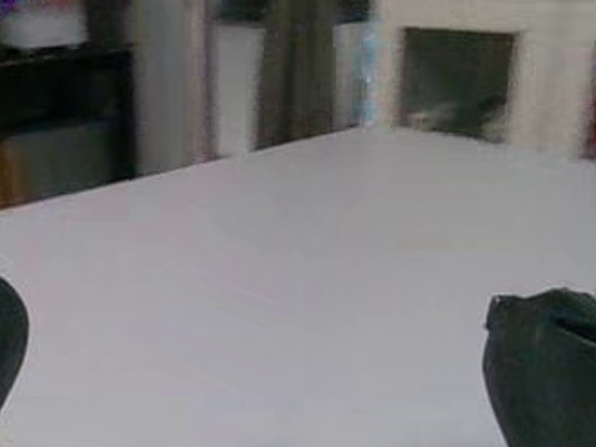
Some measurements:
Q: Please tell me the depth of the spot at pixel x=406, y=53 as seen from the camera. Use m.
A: 1.329 m.
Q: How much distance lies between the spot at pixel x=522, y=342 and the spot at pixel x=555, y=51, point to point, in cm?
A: 115.8 cm.
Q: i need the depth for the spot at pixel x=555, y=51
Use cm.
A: 116.7 cm.
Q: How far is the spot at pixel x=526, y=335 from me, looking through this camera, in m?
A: 0.093 m.
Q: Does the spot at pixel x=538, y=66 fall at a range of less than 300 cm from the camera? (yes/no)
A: Yes.
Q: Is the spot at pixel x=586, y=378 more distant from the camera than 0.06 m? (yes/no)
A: Yes.
